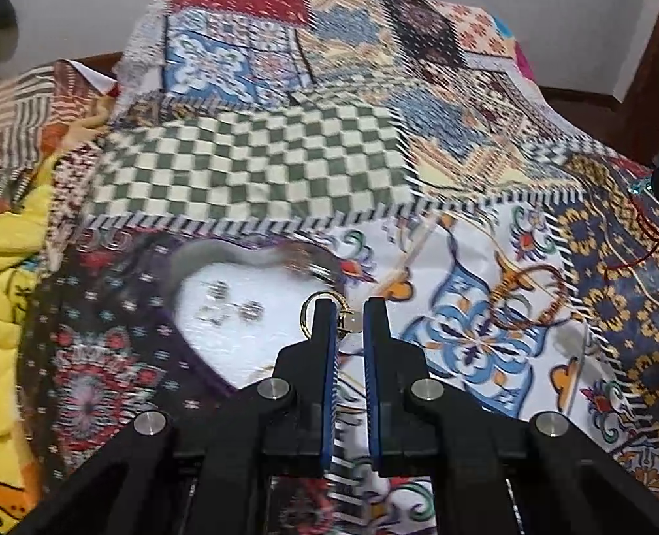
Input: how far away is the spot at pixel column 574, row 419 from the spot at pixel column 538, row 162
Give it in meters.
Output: Roughly 0.275 meters in a straight line.
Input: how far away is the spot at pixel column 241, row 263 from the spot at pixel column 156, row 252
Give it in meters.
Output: Roughly 0.062 meters in a straight line.
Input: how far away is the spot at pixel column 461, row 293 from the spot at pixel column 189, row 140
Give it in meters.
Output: Roughly 0.234 meters in a straight line.
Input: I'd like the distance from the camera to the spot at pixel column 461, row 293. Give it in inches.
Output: The spot at pixel column 461, row 293 sits about 10.1 inches away.
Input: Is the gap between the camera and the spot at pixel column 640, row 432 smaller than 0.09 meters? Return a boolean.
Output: false
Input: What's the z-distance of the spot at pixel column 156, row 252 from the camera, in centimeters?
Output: 24.4 centimeters from the camera.
